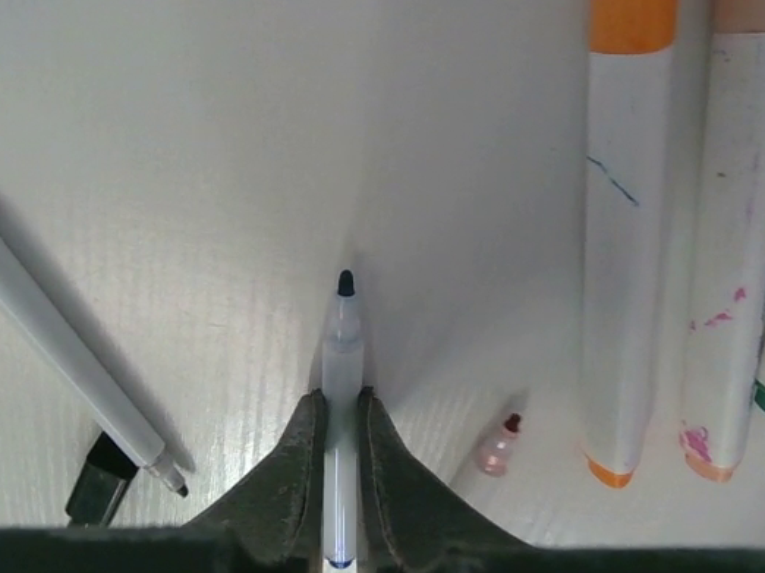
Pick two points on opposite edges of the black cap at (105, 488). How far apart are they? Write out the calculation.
Real size ≈ 1.2 cm
Opposite edges: (79, 474), (122, 497)
Size in pixels = √((122 - 79)² + (497 - 474)²) = 49 px
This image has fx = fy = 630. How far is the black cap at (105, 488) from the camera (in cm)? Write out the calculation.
Depth = focal length · real size / size in pixels = 630 · 1.2 / 49 = 15.4 cm
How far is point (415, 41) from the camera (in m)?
0.11
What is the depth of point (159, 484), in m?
0.17
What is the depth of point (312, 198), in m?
0.12
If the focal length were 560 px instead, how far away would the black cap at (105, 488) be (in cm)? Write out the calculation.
Depth = focal length · real size / size in pixels = 560 · 1.2 / 49 = 13.7 cm
